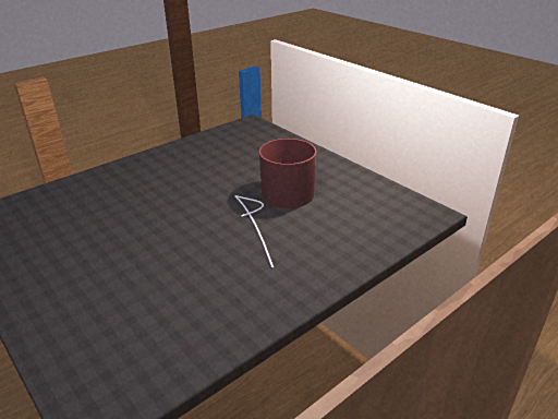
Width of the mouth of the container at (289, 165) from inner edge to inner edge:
132 millimeters
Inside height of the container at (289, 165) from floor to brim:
121 millimeters
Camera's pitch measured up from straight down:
57°
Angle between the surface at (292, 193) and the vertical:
2°
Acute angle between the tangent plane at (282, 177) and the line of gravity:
1°
